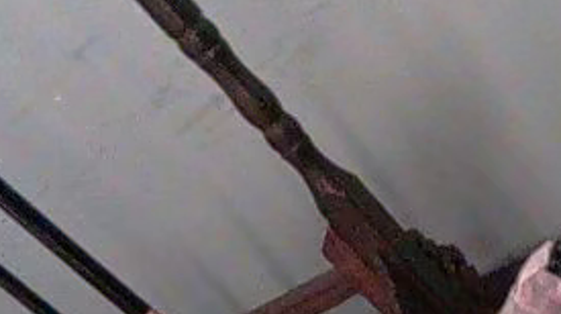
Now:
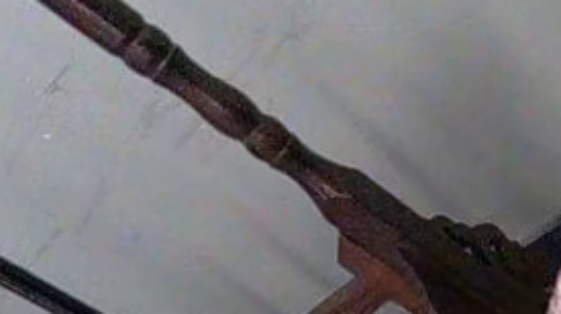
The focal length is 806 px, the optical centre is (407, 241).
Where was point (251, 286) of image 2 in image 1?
[217, 273]
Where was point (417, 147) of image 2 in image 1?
[396, 171]
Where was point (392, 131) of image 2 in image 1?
[377, 152]
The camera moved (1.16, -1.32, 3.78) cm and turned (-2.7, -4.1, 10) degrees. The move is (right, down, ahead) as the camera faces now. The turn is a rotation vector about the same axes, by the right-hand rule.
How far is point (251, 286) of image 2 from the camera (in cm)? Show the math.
In image 1: (217, 273)
Lens distortion: small
Corrected for the turn = (217, 273) rotated by (2.7, 4.1, -10) degrees = (282, 262)
Parallax in x = 282 - 251 = 31 px
Pixels from centre = 282 - 407 = -125 px
Depth = (focal length * move right - pixels from centre * move ahead) / parallax = (806 * 1.16 - (-125) * 3.78) / 31 = (934.96 - (-472.5)) / 31 = 1407.46 / 31 = 45.4 cm
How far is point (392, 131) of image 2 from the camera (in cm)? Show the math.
In image 1: (377, 152)
Lens distortion: small
Corrected for the turn = (377, 152) rotated by (2.7, 4.1, -10) degrees = (416, 115)
Parallax in x = 416 - 392 = 24 px
Pixels from centre = 416 - 407 = 9 px
Depth = (focal length * move right - pixels from centre * move ahead) / parallax = (806 * 1.16 - 9 * 3.78) / 24 = (934.96 - 34.02) / 24 = 900.94 / 24 = 37.5 cm
